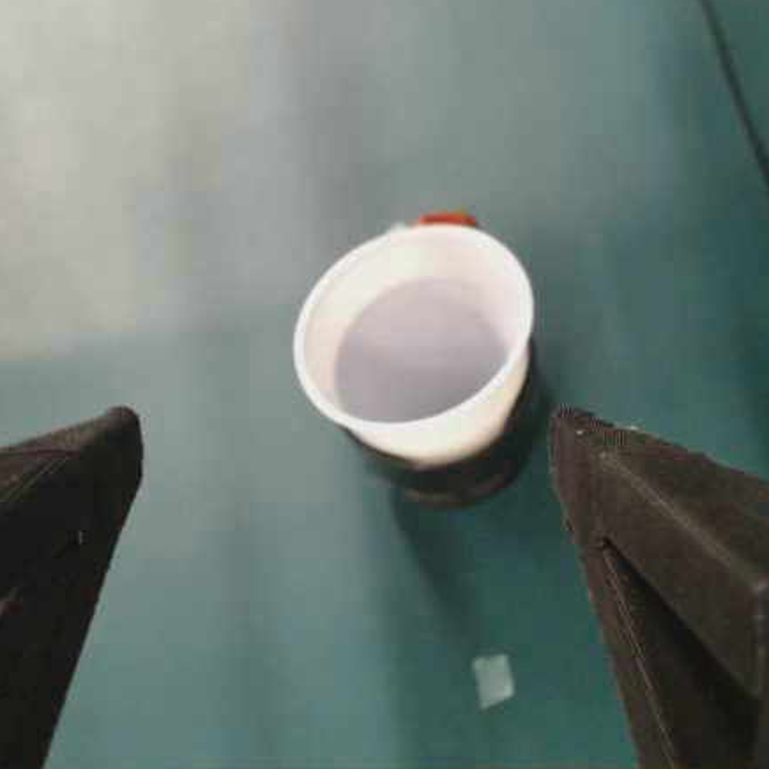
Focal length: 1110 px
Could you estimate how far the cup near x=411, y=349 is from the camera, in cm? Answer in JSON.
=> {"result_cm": 39.9}
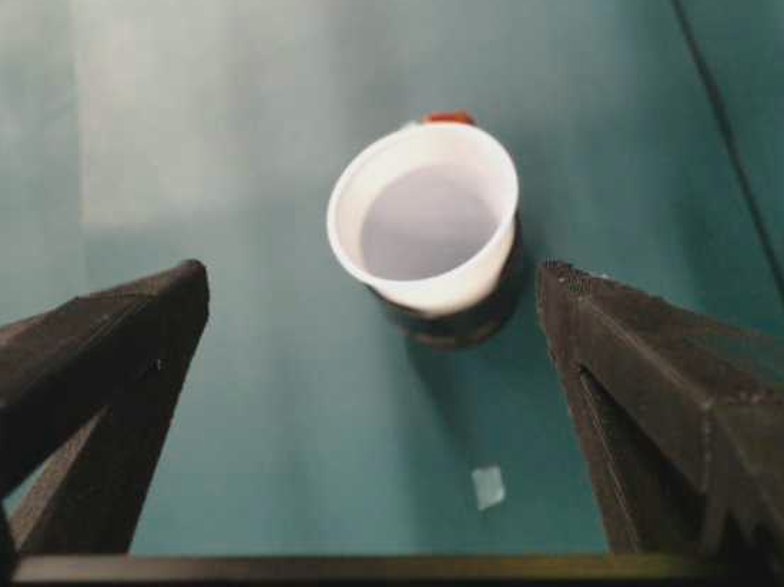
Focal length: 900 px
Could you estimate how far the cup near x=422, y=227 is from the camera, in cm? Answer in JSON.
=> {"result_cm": 40.4}
